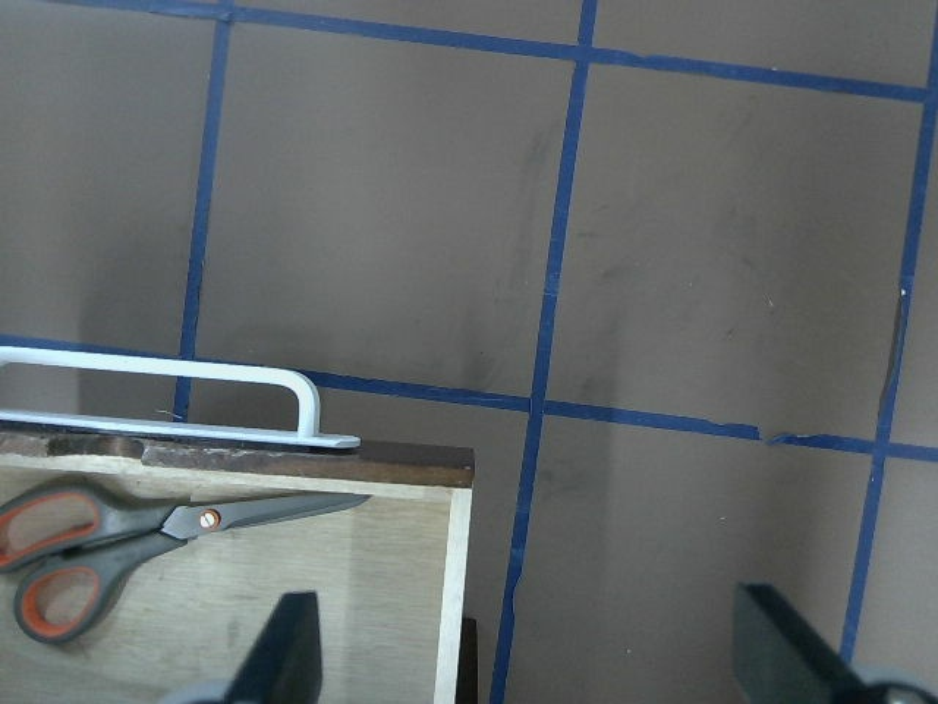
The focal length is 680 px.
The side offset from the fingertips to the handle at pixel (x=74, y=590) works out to 22.1 cm left.
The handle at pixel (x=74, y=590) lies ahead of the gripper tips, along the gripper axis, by 18.7 cm.
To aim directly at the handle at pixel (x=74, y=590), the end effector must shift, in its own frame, down.
